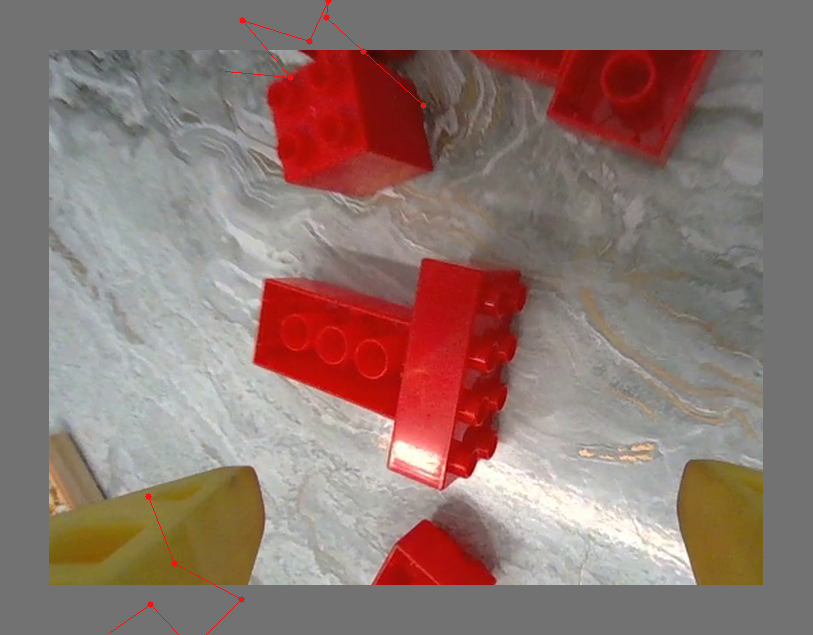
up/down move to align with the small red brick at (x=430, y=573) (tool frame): 7.4 centimeters down
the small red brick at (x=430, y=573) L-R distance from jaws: 1.2 centimeters to the left
